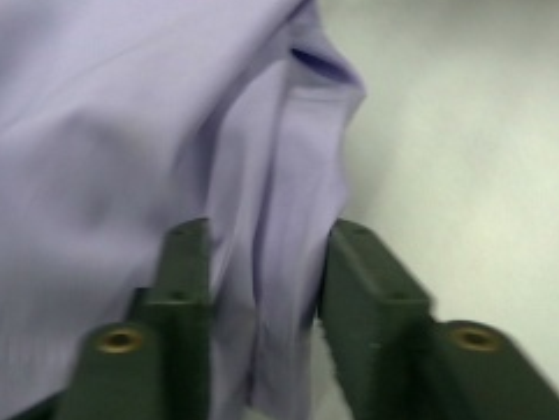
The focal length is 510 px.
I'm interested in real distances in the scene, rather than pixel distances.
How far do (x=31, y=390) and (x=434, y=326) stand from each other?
0.095 metres

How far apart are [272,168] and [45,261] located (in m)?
0.063

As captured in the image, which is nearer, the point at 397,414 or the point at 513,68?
the point at 397,414

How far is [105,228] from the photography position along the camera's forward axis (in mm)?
131

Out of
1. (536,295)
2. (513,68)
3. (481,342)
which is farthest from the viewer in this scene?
(513,68)

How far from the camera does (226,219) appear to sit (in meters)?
0.113

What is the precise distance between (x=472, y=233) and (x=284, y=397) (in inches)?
3.62

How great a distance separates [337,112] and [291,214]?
0.101ft

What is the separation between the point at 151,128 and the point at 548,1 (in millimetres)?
187

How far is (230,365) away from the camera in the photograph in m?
0.107

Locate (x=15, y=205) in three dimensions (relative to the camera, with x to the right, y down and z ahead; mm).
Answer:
(-74, -1, 133)

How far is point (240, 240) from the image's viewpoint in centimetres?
10.6

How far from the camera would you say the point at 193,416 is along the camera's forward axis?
78 mm

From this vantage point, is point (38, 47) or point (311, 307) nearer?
point (311, 307)

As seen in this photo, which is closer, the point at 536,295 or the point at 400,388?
the point at 400,388

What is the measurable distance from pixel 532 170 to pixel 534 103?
1.21 inches

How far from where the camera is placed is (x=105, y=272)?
122 mm

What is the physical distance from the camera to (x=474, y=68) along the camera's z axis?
0.207m

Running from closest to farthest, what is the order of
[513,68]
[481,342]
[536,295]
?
[481,342] → [536,295] → [513,68]

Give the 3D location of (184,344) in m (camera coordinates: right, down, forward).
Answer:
(-0.015, 0.021, 0.075)

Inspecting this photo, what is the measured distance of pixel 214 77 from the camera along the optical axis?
12.7 cm

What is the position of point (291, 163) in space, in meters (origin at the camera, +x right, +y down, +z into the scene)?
(0.002, -0.010, 0.114)

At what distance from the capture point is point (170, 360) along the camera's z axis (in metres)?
0.075
